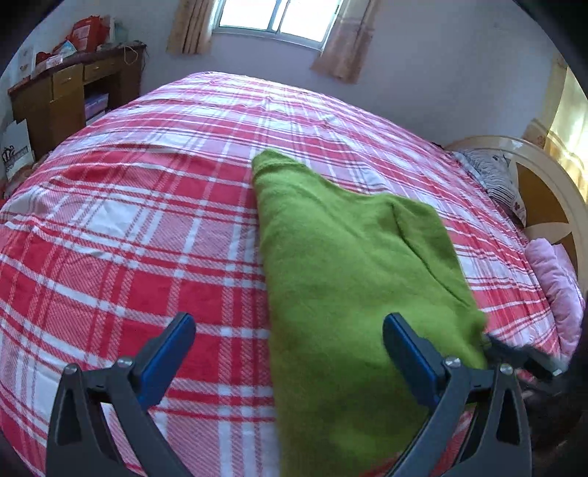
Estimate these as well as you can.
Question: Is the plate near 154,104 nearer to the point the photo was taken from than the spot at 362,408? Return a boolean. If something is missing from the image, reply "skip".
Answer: skip

